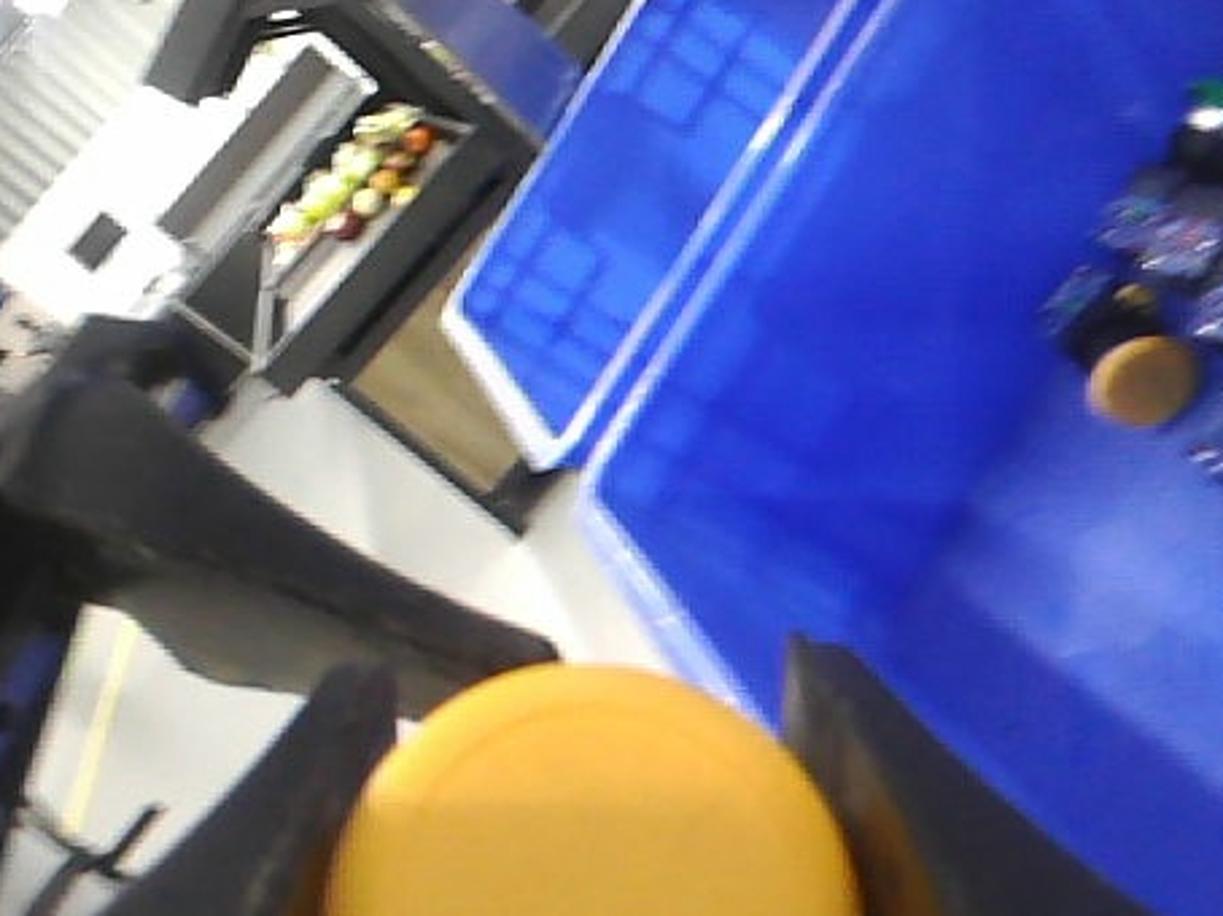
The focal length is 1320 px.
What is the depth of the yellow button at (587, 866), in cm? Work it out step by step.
Actual size ≈ 3.5 cm
Edges: (332, 866), (849, 866)
Size in pixels = 849 − 332 = 517 px
Depth = focal length × actual size ÷ size in pixels = 1320 × 3.5 ÷ 517 = 8.9 cm
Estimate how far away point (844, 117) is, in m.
0.55
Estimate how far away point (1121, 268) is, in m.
0.57
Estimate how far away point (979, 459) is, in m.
0.60
